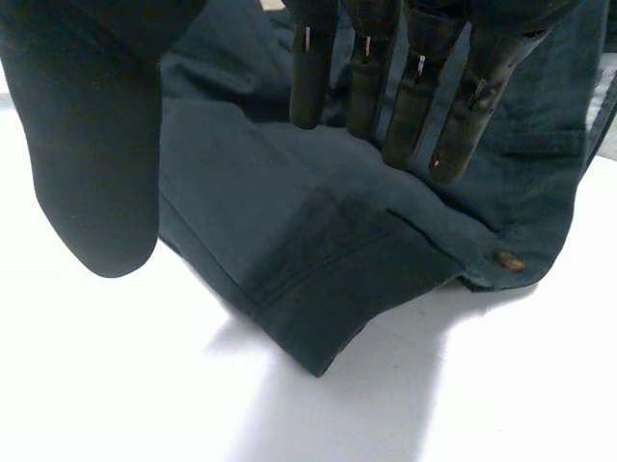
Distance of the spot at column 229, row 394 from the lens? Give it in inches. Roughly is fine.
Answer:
6 in
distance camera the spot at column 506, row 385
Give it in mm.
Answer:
164 mm
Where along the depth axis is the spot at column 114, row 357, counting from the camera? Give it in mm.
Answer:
153 mm
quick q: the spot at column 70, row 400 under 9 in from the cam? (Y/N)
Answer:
Y
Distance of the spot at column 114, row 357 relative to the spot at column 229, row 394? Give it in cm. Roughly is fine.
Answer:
5 cm
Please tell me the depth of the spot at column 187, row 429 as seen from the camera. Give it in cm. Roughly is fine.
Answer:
13 cm
